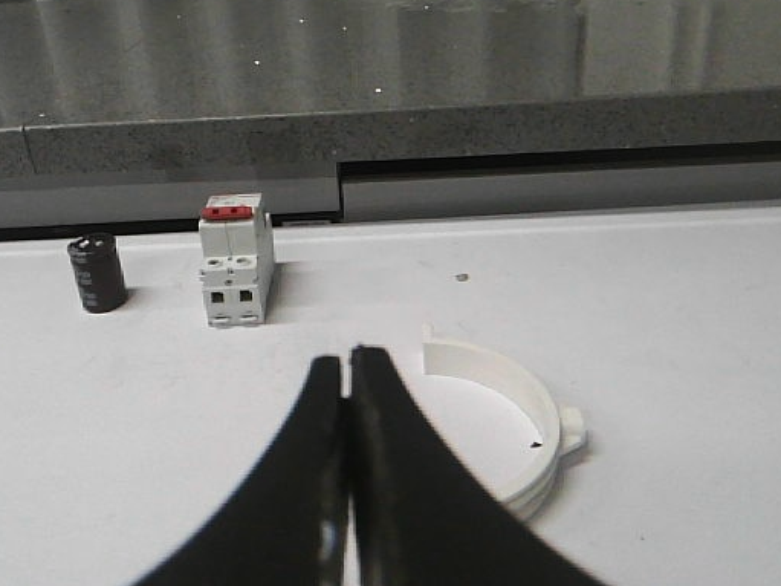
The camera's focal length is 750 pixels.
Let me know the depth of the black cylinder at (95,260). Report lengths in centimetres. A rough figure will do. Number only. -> 49
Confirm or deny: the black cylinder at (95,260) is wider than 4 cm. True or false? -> false
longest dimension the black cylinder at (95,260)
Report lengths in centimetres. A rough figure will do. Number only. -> 5
